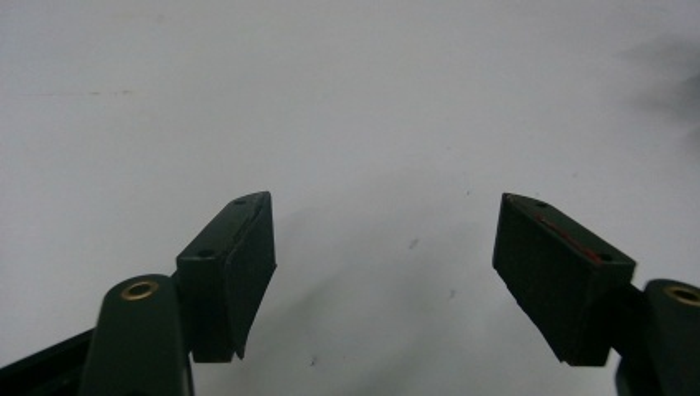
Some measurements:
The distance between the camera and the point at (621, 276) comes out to 7 cm.
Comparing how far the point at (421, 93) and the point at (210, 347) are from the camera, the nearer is the point at (210, 347).
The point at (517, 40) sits 23 cm from the camera.
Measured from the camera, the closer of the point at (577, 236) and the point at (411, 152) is the point at (577, 236).
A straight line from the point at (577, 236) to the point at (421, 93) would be 13 cm long.
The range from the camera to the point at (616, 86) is 20 cm.
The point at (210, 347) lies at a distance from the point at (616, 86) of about 24 cm.
